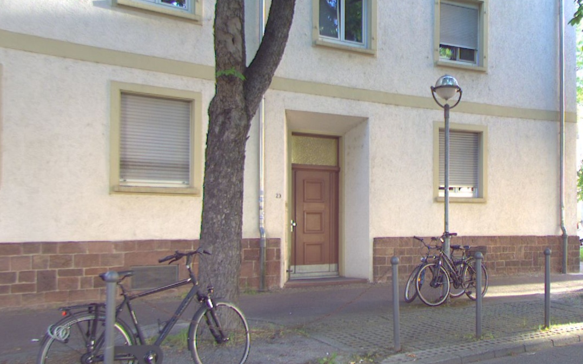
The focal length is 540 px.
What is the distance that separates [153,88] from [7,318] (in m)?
4.12

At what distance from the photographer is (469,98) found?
12277 millimetres

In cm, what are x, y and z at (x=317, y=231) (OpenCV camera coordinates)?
(58, 103, 1164)

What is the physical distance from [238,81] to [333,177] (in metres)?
5.89

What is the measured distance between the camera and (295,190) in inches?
453

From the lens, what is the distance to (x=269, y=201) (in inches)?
413

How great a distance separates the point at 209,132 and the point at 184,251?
1.91 meters

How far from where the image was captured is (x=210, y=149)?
21.0ft

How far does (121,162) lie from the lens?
31.2 feet

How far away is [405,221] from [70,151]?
664cm

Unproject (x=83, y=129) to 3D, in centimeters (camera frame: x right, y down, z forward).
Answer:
(-328, -80, 915)

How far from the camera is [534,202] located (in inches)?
495

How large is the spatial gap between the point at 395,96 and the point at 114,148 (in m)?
5.80

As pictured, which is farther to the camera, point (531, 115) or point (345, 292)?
point (531, 115)

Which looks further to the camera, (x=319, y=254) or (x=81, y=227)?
(x=319, y=254)

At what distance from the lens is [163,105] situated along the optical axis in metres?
9.90

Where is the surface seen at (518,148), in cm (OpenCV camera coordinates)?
(552, -81, 1254)

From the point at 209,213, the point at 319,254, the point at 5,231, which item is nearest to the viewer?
the point at 209,213

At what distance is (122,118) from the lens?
9.56 meters

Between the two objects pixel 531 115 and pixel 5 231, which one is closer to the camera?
pixel 5 231

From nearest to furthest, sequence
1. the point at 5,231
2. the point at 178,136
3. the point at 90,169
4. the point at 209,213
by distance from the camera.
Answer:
the point at 209,213, the point at 5,231, the point at 90,169, the point at 178,136

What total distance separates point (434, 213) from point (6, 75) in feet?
27.3

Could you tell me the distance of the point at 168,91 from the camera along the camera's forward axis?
9758 millimetres
